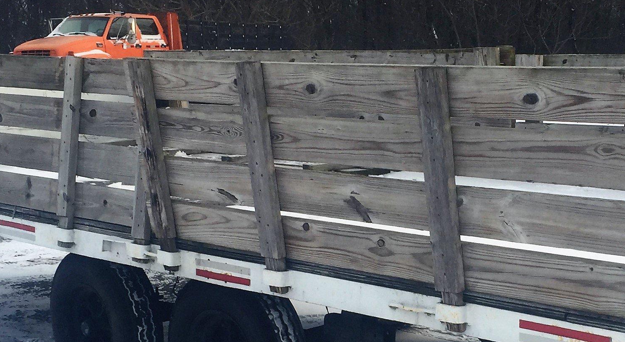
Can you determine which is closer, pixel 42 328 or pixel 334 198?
pixel 334 198

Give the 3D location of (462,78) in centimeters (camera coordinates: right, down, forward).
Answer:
(53, -33, 358)

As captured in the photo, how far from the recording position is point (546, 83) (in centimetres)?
335

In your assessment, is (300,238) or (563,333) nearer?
(563,333)

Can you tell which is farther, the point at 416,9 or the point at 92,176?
the point at 416,9

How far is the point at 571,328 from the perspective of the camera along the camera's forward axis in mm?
3325

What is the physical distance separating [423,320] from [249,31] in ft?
76.0

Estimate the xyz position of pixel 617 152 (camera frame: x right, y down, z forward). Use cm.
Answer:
(98, -6, 318)

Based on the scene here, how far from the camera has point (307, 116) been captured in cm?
413

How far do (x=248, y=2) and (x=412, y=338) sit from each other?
2301 cm

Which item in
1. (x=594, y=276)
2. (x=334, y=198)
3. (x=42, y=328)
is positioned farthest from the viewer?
(x=42, y=328)

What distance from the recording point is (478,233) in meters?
3.56

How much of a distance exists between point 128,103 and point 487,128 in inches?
78.5

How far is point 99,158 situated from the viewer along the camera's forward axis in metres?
5.01

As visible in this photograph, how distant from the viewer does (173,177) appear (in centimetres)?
469

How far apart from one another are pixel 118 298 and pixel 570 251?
2.58 metres

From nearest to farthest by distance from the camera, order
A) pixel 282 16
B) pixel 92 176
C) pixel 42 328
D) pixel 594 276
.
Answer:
pixel 594 276, pixel 92 176, pixel 42 328, pixel 282 16

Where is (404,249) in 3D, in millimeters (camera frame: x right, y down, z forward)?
(349, 296, 3806)

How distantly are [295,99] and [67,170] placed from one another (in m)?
1.55

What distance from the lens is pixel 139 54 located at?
782 inches

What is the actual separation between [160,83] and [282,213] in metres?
0.89

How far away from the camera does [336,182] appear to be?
4036 mm

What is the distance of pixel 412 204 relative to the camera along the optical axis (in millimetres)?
3761
